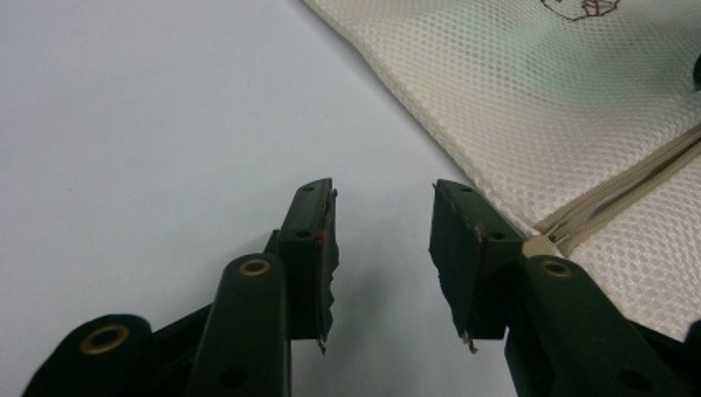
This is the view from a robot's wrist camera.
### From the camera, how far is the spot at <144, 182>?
Approximately 0.147 meters.

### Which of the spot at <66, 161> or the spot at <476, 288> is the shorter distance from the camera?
The spot at <476, 288>.

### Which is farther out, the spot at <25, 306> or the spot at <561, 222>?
The spot at <561, 222>.

